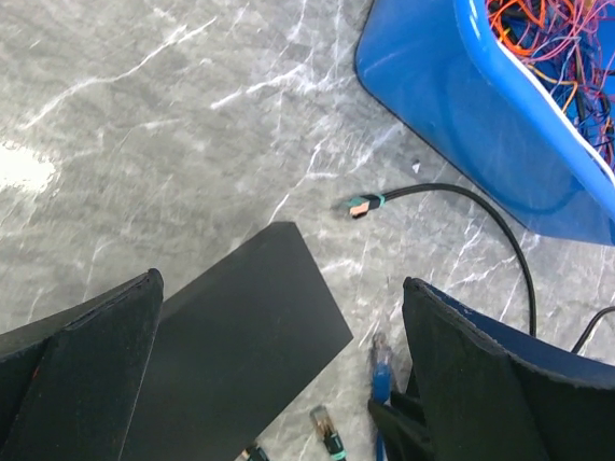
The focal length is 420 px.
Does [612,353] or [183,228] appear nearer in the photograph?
[183,228]

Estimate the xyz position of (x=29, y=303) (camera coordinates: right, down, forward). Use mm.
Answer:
(-140, 37, 208)

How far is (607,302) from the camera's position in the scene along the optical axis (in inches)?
25.54

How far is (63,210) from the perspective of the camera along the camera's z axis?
0.22 metres

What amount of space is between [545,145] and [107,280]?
30.0cm

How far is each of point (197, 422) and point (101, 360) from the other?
0.15m

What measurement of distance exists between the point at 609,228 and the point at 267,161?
321 millimetres

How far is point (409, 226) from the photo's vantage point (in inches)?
14.80

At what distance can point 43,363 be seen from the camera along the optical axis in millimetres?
80

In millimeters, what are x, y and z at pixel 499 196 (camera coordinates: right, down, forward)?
(195, -34, 431)

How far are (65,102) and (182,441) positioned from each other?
0.19 m

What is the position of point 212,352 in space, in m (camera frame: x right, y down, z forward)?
(-0.054, 0.070, 0.240)

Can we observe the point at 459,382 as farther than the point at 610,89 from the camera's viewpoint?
No

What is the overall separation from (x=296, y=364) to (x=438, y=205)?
0.696 feet

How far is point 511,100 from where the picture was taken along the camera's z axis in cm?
24.9

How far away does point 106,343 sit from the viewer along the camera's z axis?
106 millimetres

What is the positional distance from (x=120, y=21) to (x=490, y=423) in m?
0.26

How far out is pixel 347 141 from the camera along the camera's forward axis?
1.089 ft

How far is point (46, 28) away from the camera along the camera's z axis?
0.21 meters

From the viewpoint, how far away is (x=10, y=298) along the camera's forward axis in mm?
203

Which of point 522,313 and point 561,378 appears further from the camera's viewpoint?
point 522,313

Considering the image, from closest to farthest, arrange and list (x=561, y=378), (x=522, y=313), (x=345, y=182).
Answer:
(x=561, y=378) → (x=345, y=182) → (x=522, y=313)

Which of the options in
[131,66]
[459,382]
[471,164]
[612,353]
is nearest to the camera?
[459,382]
